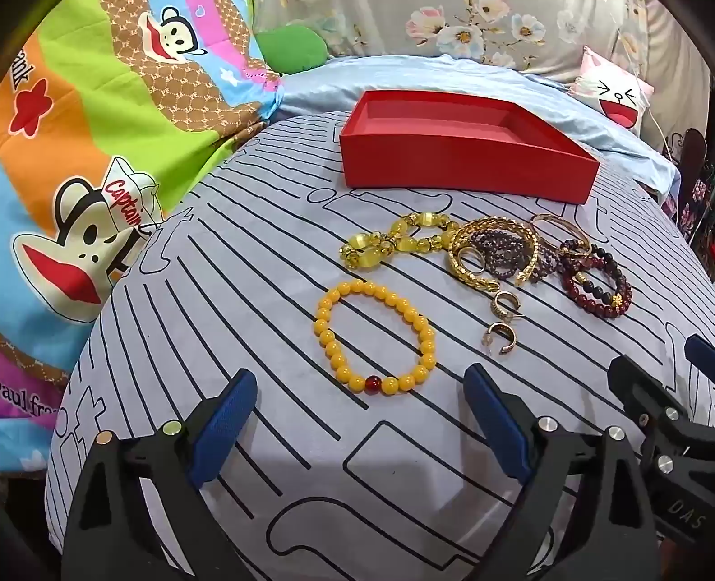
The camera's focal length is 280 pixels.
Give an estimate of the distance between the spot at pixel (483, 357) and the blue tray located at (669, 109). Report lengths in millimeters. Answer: can't see any blue tray
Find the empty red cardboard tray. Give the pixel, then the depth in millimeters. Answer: (465, 143), 181 mm
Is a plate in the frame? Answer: no
